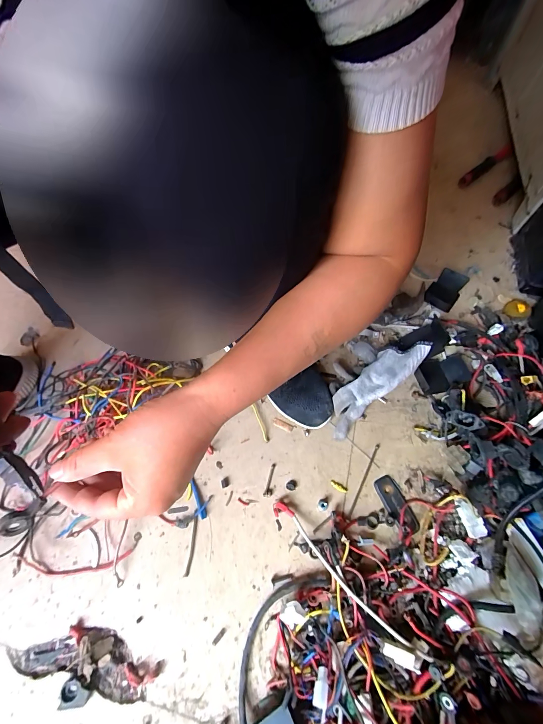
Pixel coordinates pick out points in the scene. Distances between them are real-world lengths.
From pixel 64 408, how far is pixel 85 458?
1.159 ft

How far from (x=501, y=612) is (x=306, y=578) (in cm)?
22.8

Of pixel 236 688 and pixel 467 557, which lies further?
pixel 467 557

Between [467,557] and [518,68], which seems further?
[518,68]

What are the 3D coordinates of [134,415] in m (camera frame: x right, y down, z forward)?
(-0.096, 0.038, 0.214)

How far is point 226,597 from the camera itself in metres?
0.402

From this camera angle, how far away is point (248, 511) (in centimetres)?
44.8

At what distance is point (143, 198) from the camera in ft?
1.167

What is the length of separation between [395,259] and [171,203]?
0.262 metres

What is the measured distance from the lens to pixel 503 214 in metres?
0.740

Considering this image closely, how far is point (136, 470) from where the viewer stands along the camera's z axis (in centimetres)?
20.9

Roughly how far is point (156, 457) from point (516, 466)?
469mm

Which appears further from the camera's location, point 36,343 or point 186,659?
point 36,343

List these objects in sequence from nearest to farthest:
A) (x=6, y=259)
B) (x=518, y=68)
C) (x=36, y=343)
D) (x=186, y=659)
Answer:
(x=6, y=259)
(x=186, y=659)
(x=36, y=343)
(x=518, y=68)

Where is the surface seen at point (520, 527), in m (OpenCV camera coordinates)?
(0.329, 0.219, 0.403)

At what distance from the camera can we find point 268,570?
0.415 m

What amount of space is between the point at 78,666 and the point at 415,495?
1.599ft

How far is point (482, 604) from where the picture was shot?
36.9 cm

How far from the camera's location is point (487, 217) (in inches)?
28.84

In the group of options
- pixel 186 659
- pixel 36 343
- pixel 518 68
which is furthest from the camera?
pixel 518 68

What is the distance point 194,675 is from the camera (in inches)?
14.46

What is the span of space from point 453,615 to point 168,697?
1.156ft

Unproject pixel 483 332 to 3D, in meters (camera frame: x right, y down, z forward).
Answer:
(0.397, -0.055, 0.572)
